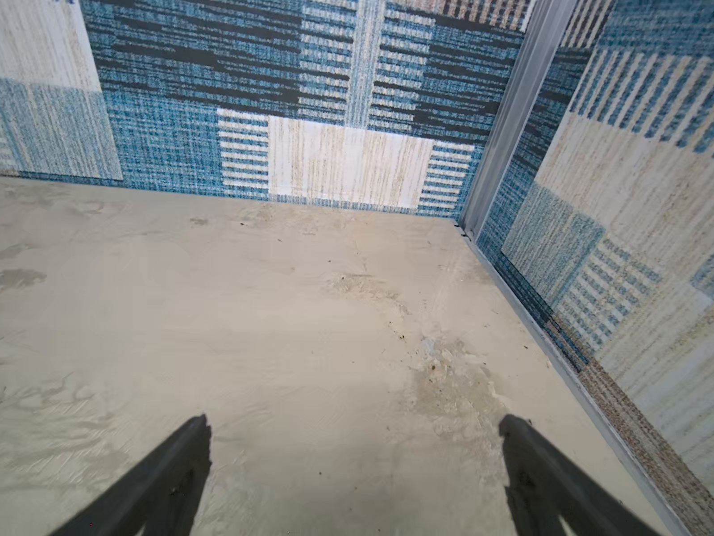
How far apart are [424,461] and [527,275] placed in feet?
1.029

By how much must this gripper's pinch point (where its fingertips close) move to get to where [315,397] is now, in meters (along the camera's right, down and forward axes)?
(-0.032, 0.042, 0.135)

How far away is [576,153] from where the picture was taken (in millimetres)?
358

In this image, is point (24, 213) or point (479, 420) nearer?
point (479, 420)

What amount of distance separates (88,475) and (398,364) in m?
0.215

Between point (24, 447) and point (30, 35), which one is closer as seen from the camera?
point (24, 447)

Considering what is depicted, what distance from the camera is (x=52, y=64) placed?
374 millimetres

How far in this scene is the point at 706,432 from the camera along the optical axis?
0.780 feet

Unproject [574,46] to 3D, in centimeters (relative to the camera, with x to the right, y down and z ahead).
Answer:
(26.6, -25.2, 36.6)

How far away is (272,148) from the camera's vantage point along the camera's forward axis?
45.8 cm

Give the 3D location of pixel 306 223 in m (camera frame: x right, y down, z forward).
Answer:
(-0.071, -0.058, 0.423)

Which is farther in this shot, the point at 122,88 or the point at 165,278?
the point at 122,88

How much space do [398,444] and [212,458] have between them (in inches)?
4.82

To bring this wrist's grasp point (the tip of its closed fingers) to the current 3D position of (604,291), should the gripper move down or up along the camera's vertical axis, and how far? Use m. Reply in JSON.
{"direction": "up", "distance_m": 0.026}

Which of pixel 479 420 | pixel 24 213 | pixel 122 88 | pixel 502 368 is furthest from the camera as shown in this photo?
pixel 122 88

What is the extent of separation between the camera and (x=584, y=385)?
0.335m

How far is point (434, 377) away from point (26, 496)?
266 millimetres

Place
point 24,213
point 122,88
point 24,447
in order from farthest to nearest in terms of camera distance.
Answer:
point 122,88
point 24,213
point 24,447

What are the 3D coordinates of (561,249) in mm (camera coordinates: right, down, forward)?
(254, -22, 375)

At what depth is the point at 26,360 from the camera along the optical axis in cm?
21.5

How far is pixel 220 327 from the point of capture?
0.266 metres

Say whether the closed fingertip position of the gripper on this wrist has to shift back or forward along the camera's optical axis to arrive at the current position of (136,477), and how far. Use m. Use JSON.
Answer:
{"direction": "back", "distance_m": 0.025}

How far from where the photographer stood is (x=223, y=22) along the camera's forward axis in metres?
0.374

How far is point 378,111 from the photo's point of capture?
0.449m

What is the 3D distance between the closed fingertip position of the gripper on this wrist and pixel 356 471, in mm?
125

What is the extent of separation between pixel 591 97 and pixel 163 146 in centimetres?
56.0

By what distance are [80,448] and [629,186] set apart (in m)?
0.487
